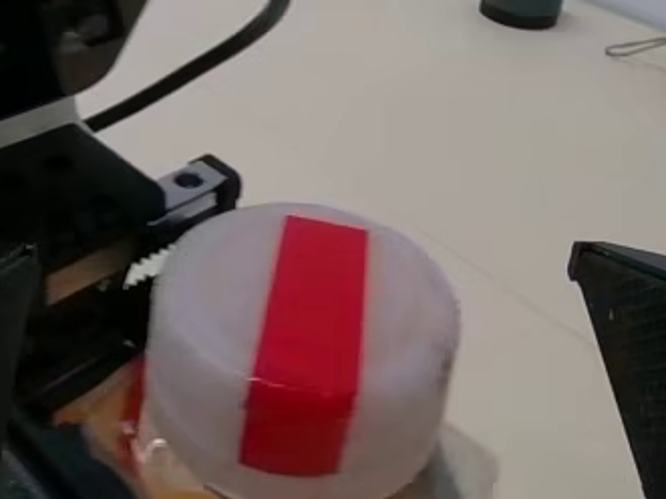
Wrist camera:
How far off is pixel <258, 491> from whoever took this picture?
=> It's roughly 9.4 centimeters from the lens.
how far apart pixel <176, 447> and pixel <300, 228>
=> My estimate is 3.1 centimeters.
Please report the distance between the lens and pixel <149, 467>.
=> Depth: 10.9 centimeters.
